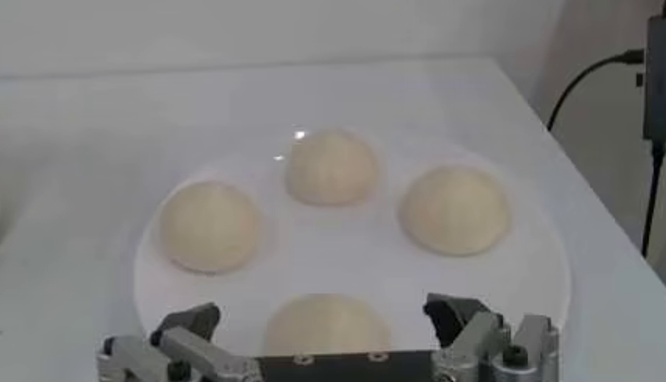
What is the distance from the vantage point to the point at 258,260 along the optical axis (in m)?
0.398

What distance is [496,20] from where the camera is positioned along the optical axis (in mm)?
701

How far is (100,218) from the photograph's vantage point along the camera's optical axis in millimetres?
453

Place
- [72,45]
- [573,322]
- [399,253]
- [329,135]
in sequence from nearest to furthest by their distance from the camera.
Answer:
[573,322] → [399,253] → [329,135] → [72,45]

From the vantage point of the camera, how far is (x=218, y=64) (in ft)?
2.338

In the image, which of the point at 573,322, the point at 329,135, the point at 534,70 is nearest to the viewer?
the point at 573,322

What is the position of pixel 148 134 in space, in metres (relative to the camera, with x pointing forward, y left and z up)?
(0.572, 0.212, 0.065)

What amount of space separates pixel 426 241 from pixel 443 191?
4.2 cm

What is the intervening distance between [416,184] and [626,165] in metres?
0.515

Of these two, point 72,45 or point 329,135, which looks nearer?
point 329,135

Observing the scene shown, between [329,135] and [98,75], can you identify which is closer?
[329,135]

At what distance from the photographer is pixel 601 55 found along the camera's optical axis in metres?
0.731

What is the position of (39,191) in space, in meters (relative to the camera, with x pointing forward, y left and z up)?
(0.488, 0.292, -0.001)

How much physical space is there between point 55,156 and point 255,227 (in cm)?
27.6

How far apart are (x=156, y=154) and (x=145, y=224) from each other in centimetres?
11.9

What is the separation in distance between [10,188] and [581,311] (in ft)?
1.714

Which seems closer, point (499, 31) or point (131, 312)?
point (131, 312)

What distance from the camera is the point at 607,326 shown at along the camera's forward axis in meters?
0.354

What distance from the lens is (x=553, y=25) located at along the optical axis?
2.323 feet

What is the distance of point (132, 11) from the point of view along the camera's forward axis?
25.80 inches

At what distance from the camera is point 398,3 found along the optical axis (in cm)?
67.8

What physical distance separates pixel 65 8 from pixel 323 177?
446 millimetres

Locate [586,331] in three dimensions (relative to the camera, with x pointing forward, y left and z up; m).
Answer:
(0.350, -0.167, -0.093)
